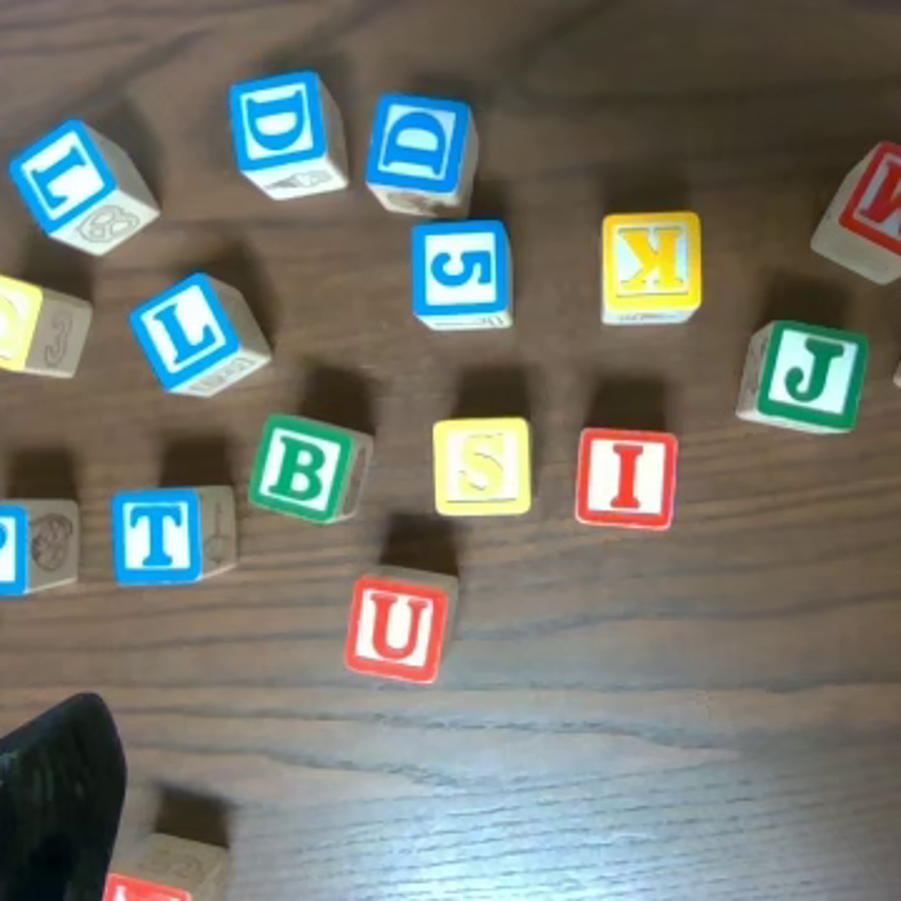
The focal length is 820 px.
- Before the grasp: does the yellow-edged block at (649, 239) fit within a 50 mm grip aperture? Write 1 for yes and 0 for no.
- 1
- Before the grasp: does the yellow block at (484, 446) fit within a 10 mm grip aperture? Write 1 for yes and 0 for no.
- 0
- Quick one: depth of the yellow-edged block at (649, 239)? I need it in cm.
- 25.4 cm
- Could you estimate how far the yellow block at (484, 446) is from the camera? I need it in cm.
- 25.8 cm
